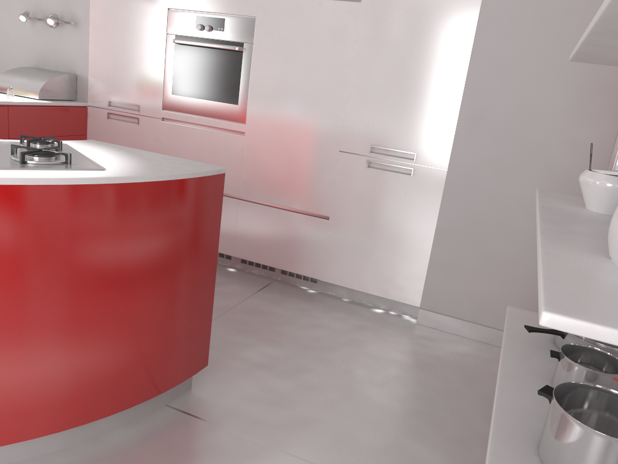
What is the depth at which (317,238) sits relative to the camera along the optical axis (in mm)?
3132

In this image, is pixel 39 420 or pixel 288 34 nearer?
pixel 39 420

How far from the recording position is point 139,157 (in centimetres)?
184

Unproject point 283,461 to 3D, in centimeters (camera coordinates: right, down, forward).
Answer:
(-8, 76, 177)

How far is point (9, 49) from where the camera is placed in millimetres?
3739

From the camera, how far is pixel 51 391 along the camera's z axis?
1569 mm

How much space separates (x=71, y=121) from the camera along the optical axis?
348 centimetres

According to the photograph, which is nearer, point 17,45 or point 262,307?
point 262,307

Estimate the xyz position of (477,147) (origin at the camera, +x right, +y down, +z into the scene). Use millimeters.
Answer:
(846, -427, 2695)

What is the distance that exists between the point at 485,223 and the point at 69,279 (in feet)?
6.64

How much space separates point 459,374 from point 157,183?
65.2 inches

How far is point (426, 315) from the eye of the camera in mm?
2954

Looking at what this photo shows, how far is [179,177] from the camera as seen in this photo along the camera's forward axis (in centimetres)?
169

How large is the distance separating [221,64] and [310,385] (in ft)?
6.33

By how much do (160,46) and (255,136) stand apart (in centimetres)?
83

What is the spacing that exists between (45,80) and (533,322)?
3118mm

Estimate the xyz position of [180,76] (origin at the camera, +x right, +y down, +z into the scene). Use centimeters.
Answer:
(-78, -95, 326)

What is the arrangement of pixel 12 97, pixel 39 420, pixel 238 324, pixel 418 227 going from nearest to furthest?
pixel 39 420, pixel 238 324, pixel 418 227, pixel 12 97

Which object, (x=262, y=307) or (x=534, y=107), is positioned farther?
(x=262, y=307)

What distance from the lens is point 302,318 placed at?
112 inches

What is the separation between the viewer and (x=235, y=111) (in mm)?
3172

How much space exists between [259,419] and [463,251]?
4.72 feet

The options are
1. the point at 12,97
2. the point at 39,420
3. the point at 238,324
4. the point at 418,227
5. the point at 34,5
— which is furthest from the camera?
the point at 34,5
